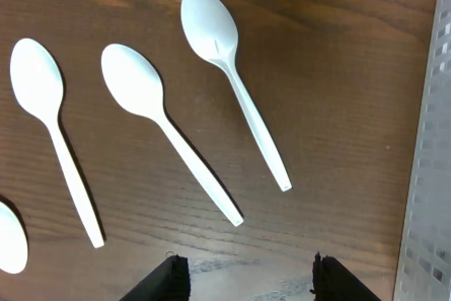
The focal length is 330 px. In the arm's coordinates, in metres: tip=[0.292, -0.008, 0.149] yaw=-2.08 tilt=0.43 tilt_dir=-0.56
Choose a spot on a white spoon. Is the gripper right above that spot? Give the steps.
White spoon: pixel (134, 82)
Spot straight below the gripper: (241, 196)
Offset right in the picture ≈ -0.082 m
Offset up in the picture ≈ 0.086 m
Picture right, in the arm's axes = (cos(yaw), sin(yaw)) = (cos(-2.08), sin(-2.08)) = (-0.487, -0.873)
Picture up, in the arm's axes = (-sin(yaw), cos(yaw)) = (0.873, -0.487)
Move = offset right * picture right + offset up * picture up = -0.082 * (-0.487, -0.873) + 0.086 * (0.873, -0.487) = (0.115, 0.030) m
Goal = tip + move = (0.292, -0.008) + (0.115, 0.030) = (0.407, 0.022) m
Distance to move = sqrt(0.115^2 + 0.030^2) = 0.119 m
Lined up (within 0.02 m)? 0.119 >= 0.02, so no
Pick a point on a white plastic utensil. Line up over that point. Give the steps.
White plastic utensil: pixel (36, 81)
Spot straight below the gripper: (241, 196)
Offset right in the picture ≈ -0.156 m
Offset up in the picture ≈ 0.086 m
Picture right, in the arm's axes = (cos(yaw), sin(yaw)) = (cos(-2.08), sin(-2.08)) = (-0.487, -0.873)
Picture up, in the arm's axes = (-sin(yaw), cos(yaw)) = (0.873, -0.487)
Move = offset right * picture right + offset up * picture up = -0.156 * (-0.487, -0.873) + 0.086 * (0.873, -0.487) = (0.151, 0.094) m
Goal = tip + move = (0.292, -0.008) + (0.151, 0.094) = (0.443, 0.086) m
Distance to move = sqrt(0.151^2 + 0.094^2) = 0.178 m
Lined up before moving (within 0.02 m)? 0.178 >= 0.02, so no
